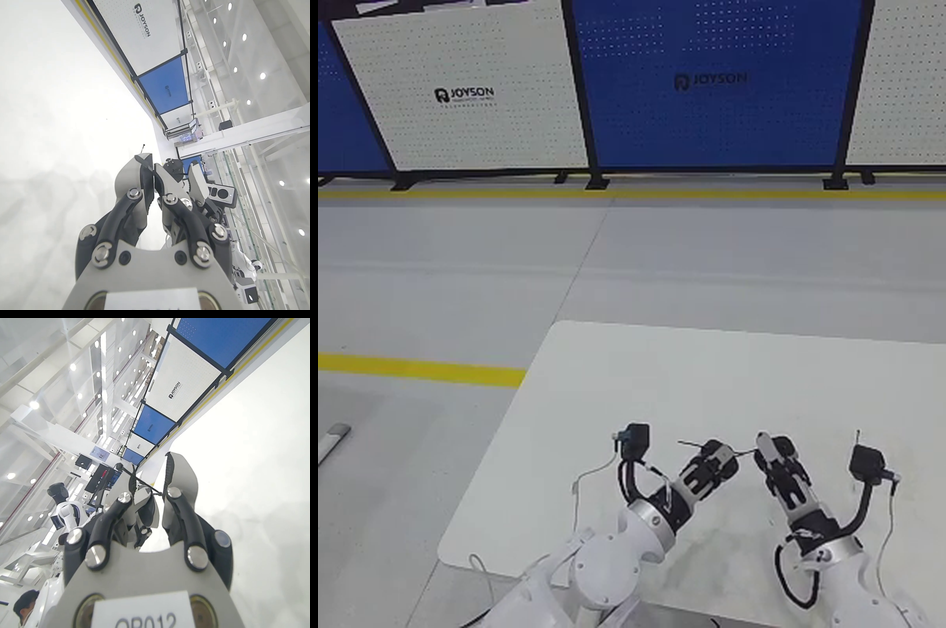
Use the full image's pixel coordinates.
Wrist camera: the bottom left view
Between the spot at pixel (224, 474) and the spot at pixel (157, 481), which is further from where the shot was taken? Tell me briefly. -> It would be the spot at pixel (157, 481).
Tell me the distance from the camera to the spot at pixel (79, 495). Tell me briefly. -> About 6.01 m.
Distance from camera: which is greater, the spot at pixel (29, 427) or the spot at pixel (186, 336)? Tell me briefly. -> I'd go with the spot at pixel (29, 427).
The spot at pixel (26, 358) is how far from the camera? Tell me briefly. -> 4.01 m, roughly.
the spot at pixel (248, 522) further than 0.09 m from cam -> Yes.
